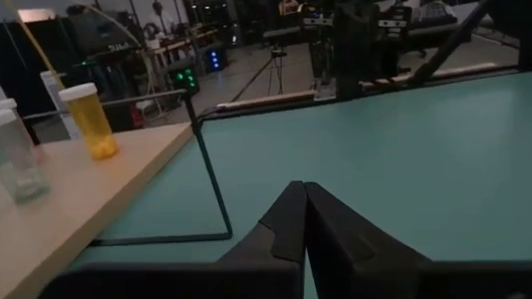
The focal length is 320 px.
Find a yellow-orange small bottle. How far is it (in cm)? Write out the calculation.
Location: (90, 118)
Endpoints: (75, 86), (110, 157)
Apparent size = √((110 - 75)² + (157 - 86)²) = 79 px
Actual size ≈ 6.5 cm
Depth = focal length × actual size / apparent size = 320 × 6.5 / 79 = 26.3 cm
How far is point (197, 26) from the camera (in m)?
5.027
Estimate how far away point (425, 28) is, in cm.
106.5
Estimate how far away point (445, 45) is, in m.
0.661
